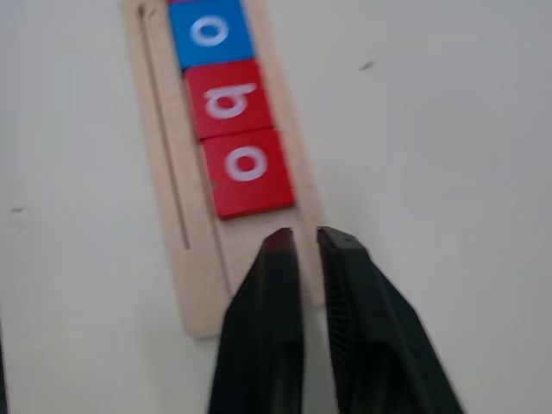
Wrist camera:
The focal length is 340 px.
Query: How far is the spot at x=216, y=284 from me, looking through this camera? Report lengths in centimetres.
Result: 12.6 centimetres
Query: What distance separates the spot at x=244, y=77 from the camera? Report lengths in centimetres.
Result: 13.9 centimetres
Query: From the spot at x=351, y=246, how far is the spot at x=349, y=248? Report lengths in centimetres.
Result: 0.2 centimetres
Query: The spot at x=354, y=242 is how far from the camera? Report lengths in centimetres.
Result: 8.5 centimetres
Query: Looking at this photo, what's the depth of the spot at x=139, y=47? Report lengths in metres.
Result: 0.140 metres
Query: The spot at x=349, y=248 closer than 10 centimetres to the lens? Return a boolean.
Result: true
